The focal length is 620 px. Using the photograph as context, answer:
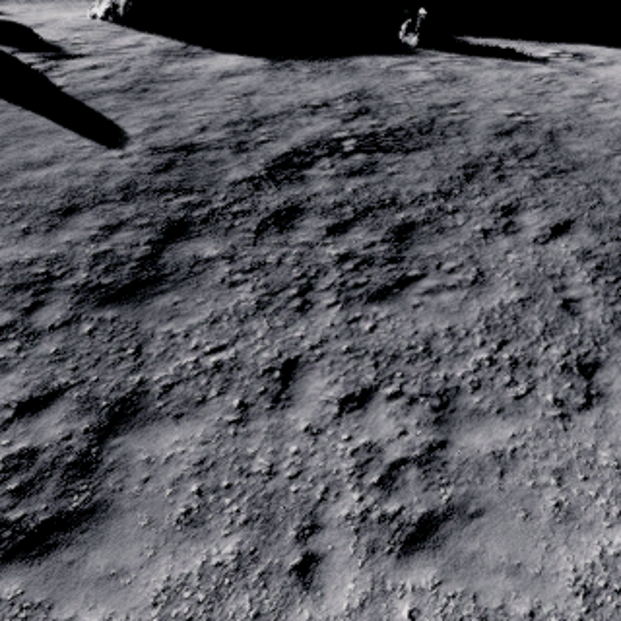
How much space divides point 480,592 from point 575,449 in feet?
7.59

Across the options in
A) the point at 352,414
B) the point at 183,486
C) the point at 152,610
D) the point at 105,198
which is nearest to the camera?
the point at 152,610

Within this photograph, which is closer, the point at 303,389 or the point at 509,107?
the point at 303,389

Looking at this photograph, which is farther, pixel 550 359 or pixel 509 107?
pixel 509 107

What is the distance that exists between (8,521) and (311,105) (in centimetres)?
1201

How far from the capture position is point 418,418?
7940mm

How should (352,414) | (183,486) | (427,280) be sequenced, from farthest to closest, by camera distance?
(427,280)
(352,414)
(183,486)

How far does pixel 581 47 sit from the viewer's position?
2223 cm

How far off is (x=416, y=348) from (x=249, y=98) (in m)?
9.81

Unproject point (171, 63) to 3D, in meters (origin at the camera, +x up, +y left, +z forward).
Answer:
(7.30, 4.06, 17.98)

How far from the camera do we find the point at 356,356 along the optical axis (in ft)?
28.8

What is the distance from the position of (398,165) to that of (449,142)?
68.8 inches

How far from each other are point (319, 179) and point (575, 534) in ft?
27.2

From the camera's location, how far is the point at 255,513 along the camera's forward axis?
693cm

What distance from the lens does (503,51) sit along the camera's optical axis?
69.2ft

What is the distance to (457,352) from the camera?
8.84 metres

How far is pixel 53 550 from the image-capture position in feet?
21.7

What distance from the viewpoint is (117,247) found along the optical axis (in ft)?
35.3

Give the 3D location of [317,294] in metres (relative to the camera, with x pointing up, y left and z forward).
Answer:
(0.29, -0.11, 9.84)

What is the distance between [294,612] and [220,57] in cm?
1707

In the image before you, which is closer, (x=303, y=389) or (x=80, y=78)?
(x=303, y=389)

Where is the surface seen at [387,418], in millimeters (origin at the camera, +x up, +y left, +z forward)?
(-1347, -980, 7944)

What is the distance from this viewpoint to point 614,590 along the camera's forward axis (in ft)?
20.4
